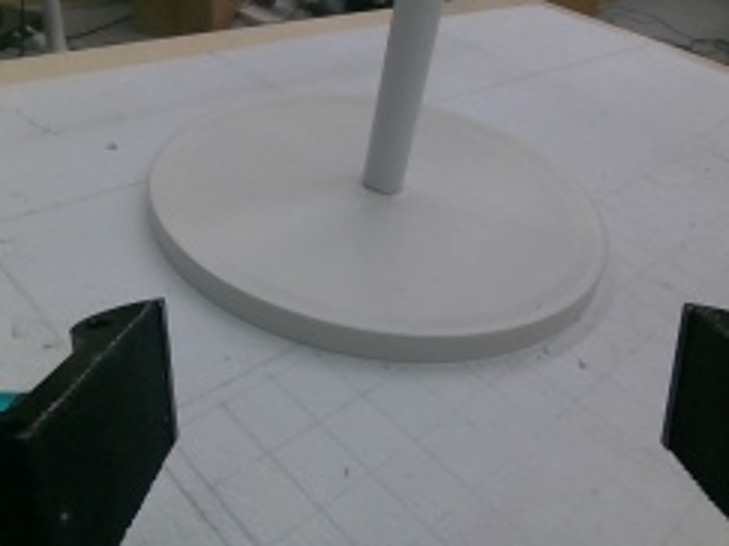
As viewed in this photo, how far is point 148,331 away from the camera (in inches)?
3.75

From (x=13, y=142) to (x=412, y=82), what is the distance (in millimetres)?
196

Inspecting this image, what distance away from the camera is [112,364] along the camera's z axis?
83mm

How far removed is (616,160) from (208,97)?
24.8cm

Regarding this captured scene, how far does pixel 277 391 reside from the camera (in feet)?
0.691

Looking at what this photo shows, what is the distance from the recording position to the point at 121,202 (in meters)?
0.287

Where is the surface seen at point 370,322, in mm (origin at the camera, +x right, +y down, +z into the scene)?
(2, 17, 227)

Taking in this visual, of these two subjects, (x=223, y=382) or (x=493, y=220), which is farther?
(x=493, y=220)

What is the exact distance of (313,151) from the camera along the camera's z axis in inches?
12.84

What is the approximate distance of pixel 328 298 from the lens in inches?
9.26

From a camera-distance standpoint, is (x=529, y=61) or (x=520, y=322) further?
(x=529, y=61)

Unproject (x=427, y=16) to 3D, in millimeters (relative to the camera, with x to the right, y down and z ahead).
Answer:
(24, -99, 257)

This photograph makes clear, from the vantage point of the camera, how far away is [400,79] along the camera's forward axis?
0.270 meters

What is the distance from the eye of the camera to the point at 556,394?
0.228 m

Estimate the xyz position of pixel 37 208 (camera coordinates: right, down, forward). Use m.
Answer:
(-0.139, -0.027, 0.275)

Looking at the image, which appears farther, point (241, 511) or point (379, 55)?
point (379, 55)

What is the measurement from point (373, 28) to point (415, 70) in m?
0.304

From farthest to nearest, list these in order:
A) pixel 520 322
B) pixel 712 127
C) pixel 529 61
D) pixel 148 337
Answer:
pixel 529 61
pixel 712 127
pixel 520 322
pixel 148 337

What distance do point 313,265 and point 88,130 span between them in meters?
0.166

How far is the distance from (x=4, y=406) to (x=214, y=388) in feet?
0.439

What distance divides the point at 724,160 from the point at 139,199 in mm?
361

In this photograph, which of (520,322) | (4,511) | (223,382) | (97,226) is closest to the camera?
(4,511)

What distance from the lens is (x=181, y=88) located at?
39.4 cm
